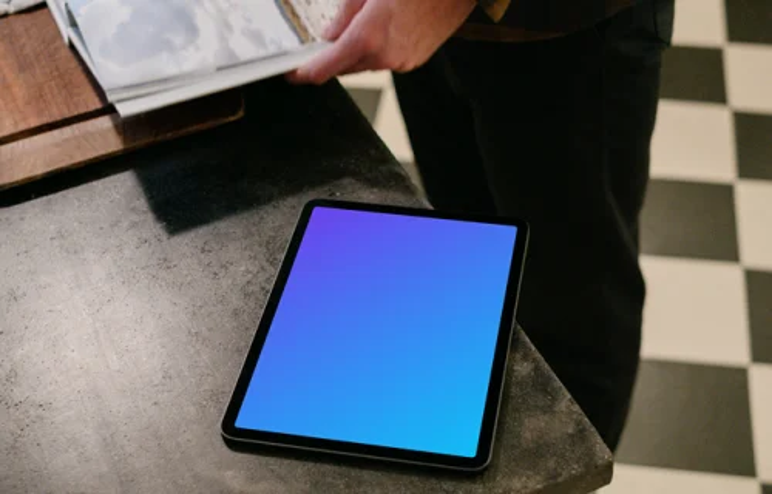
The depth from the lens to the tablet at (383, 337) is 103.8 centimeters.
